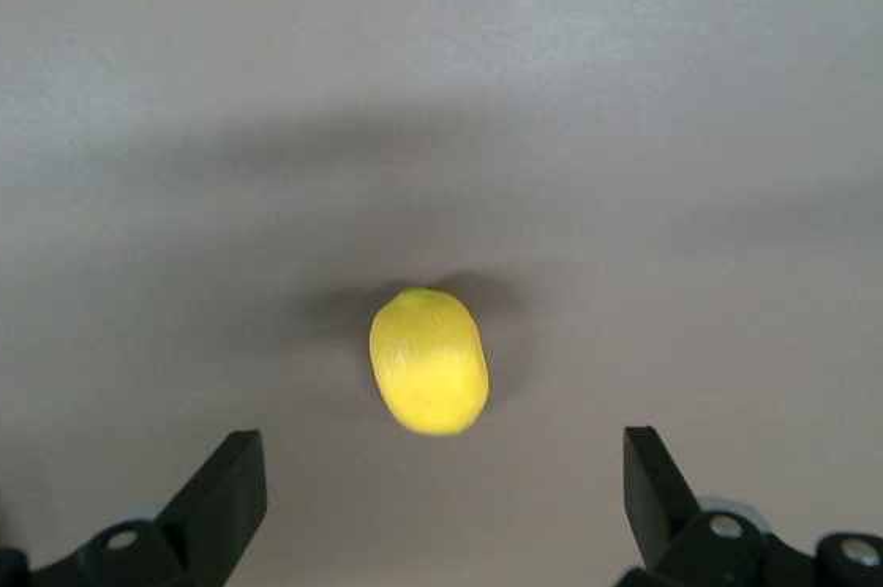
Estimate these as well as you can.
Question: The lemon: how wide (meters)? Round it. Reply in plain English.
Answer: It's about 0.06 m across.

